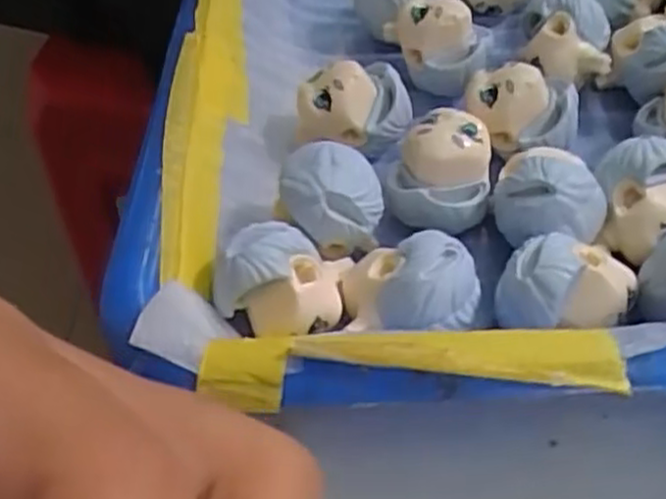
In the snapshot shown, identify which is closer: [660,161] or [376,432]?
[376,432]

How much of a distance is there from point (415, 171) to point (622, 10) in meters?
0.084

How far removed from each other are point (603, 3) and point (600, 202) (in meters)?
0.071

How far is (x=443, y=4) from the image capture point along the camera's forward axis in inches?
7.76

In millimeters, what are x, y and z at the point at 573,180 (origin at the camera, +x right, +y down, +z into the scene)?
(50, -14, 161)

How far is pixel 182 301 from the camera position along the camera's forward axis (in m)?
0.154

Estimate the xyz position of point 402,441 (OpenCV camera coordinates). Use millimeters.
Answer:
(13, 35, 142)

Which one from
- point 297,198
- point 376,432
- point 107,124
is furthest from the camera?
point 107,124

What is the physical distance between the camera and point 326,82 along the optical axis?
0.188 meters

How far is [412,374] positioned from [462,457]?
0.84 inches

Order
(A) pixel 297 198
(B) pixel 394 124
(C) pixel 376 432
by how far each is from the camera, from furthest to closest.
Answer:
(B) pixel 394 124, (A) pixel 297 198, (C) pixel 376 432

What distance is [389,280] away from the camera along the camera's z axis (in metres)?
0.155

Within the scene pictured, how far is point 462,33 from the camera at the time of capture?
0.197m

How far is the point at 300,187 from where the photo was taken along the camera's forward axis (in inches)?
6.34

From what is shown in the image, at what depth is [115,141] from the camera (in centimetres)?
64.8

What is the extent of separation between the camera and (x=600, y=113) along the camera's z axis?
0.673 ft

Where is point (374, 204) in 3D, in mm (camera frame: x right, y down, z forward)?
(9, -10, 165)

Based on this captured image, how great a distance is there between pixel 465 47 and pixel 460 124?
36 millimetres

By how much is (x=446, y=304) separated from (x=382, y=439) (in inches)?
1.16

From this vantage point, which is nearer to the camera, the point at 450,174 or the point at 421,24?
the point at 450,174

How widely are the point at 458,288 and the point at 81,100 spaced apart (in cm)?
58.1

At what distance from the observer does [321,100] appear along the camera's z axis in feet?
0.611

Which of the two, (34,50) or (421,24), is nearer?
(421,24)
